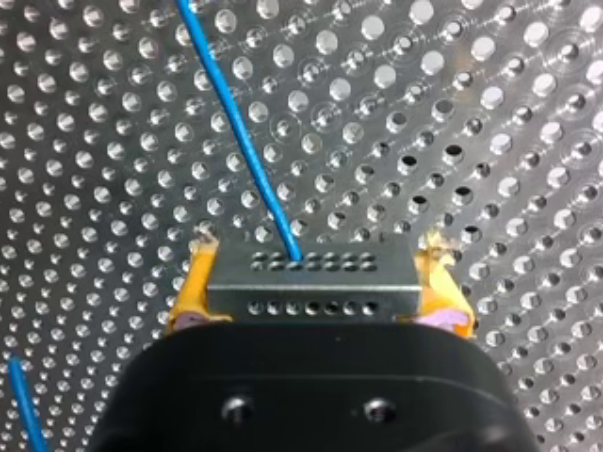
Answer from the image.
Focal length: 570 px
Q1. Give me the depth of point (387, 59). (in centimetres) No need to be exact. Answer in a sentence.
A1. Point (387, 59) appears at a camera distance of 23 cm.

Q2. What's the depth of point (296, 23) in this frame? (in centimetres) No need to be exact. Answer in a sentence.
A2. The depth at point (296, 23) is 23 cm.

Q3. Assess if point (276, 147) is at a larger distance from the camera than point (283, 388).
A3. yes

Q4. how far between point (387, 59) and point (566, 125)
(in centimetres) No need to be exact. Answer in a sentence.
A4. The estimated distance from point (566, 125) to point (387, 59) is 8 cm.

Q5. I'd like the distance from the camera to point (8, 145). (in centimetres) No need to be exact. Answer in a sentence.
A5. The camera is separated from point (8, 145) by 30 cm.

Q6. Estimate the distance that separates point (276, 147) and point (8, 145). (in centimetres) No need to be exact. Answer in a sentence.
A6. Taking depth into account, point (276, 147) and point (8, 145) are 14 cm apart.

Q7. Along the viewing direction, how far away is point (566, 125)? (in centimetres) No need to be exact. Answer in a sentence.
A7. Point (566, 125) has a depth from the camera of 23 cm.

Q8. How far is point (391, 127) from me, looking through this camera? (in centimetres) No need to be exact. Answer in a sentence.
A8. The camera is separated from point (391, 127) by 24 cm.

